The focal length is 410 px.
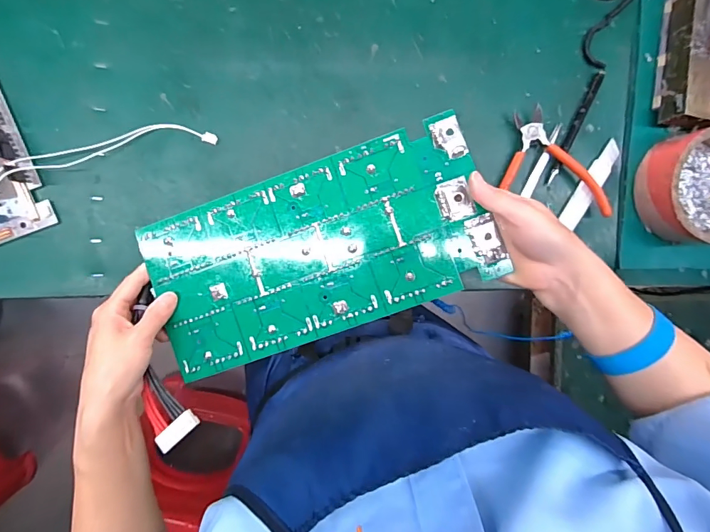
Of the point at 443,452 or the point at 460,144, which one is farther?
the point at 460,144

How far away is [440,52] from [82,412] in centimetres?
47.7

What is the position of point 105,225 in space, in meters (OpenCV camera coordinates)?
(-0.271, -0.045, 0.424)

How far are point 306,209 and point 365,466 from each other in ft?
0.67

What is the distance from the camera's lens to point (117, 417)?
1.013 ft

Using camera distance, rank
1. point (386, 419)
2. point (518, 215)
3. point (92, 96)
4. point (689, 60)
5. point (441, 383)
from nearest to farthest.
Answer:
1. point (386, 419)
2. point (441, 383)
3. point (518, 215)
4. point (92, 96)
5. point (689, 60)

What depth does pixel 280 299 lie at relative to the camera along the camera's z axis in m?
0.34

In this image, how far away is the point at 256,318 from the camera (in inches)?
13.55

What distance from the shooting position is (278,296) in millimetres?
343

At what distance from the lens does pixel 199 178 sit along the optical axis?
16.89 inches

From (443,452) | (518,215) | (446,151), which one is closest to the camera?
(443,452)

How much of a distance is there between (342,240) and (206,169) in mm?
192

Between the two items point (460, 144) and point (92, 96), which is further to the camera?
point (92, 96)

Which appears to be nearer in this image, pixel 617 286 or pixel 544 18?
pixel 617 286

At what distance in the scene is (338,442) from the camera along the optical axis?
0.22 metres

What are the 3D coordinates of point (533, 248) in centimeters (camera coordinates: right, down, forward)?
(12.8, -1.3, 30.6)

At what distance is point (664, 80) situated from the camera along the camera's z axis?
0.46 metres

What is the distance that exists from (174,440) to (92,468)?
0.06 metres

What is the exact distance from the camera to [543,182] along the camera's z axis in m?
0.48

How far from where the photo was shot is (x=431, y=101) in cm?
45.7

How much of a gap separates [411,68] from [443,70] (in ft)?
0.12

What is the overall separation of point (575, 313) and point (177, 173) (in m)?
0.40

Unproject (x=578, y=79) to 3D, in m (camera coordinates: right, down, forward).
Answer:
(0.250, -0.211, 0.470)
